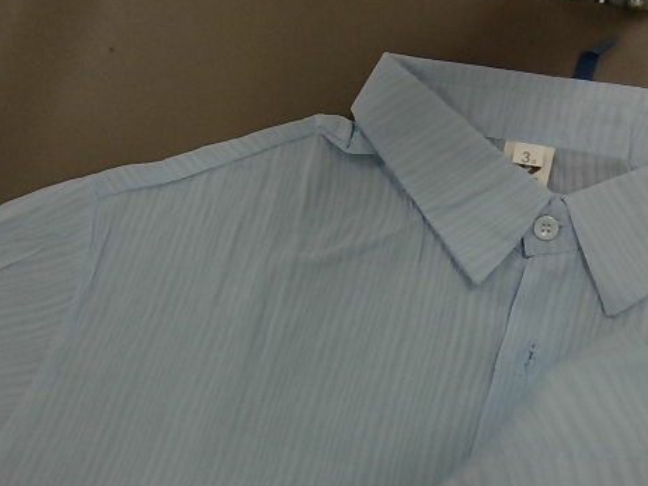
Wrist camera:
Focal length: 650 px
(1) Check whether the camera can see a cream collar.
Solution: No
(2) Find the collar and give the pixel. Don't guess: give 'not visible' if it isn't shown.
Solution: (460,195)
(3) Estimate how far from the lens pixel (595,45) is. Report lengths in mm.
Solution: 346
